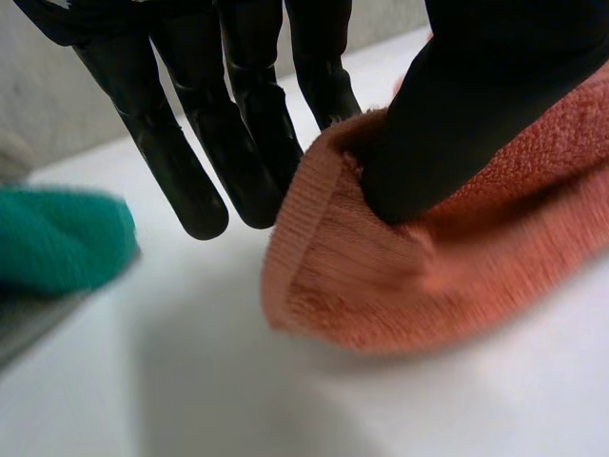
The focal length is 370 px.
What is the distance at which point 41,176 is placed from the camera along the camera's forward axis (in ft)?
1.598

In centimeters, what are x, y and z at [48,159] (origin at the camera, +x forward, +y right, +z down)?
(50.9, -35.4, -9.9)

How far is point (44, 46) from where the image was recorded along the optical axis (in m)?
0.470

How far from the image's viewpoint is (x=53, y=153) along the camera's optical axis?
1.676 feet

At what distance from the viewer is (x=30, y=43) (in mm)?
462

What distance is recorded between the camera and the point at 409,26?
786 millimetres

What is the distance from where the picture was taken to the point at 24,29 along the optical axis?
455 mm

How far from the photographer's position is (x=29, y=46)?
0.461 metres

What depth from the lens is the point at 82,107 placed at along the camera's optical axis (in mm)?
512

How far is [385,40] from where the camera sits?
30.01 inches
